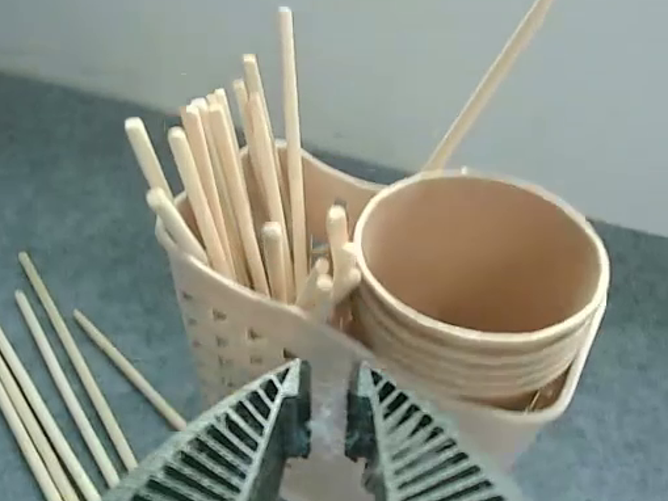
The z-distance from the camera to the surface at x=474, y=390 is 16.4 cm.
Seen from the camera, the surface at x=232, y=255 lies at a depth of 22.1 cm.
The range from the camera to the surface at x=507, y=251 is 21.0 cm.
Looking at the surface at x=343, y=480 and the surface at x=255, y=89, what sits nearer the lens is the surface at x=255, y=89.
Between the surface at x=232, y=255 and the surface at x=219, y=118, the distance is 5.0 cm.
Going straight from the surface at x=474, y=390 to the surface at x=343, y=480 covers 10.7 cm.
